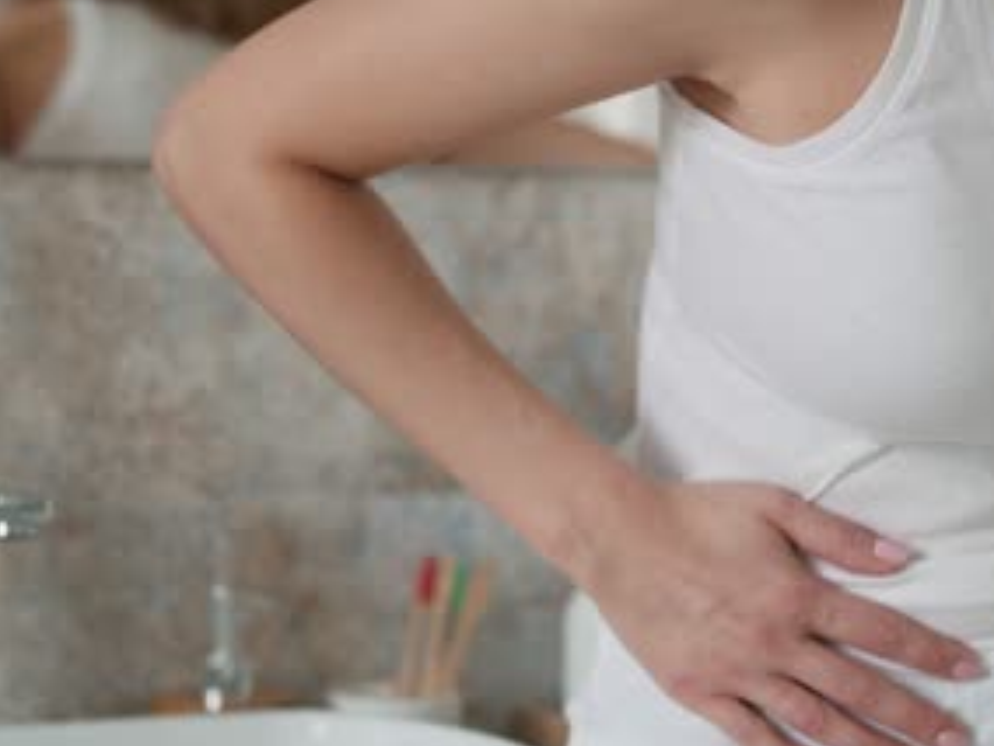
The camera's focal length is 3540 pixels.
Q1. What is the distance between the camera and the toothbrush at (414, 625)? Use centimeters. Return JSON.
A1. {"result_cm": 235.4}

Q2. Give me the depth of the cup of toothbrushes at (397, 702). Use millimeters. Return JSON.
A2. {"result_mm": 2294}

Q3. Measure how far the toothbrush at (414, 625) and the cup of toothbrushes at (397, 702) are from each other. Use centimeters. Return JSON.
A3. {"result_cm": 7.6}

